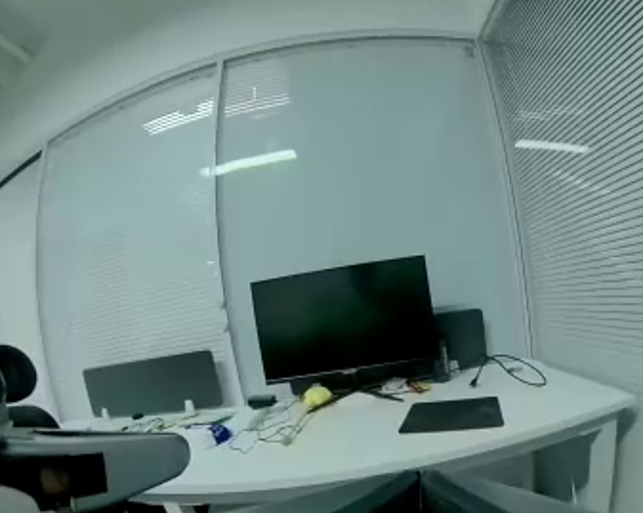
What distance separates the spot at pixel <252, 466> from the camera? A rough figure will do.
572 millimetres
From where this photo was taken, how far away is the spot at pixel <373, 224>? A rough figure will do.
1182 millimetres
Roughly how far is the spot at pixel <252, 466> from the spot at pixel <483, 212> in the actual scene? A rough figure will do.
1224 millimetres
quick check: the spot at pixel <483, 212> or the spot at pixel <269, 147> closer to cam?
The spot at pixel <483, 212>
Is the spot at pixel <353, 376> in front of the spot at pixel <495, 151>, as seen from the camera? Return a boolean.
True
what is distance of the spot at pixel <552, 287> to the camera
A rough figure will do.
851 millimetres
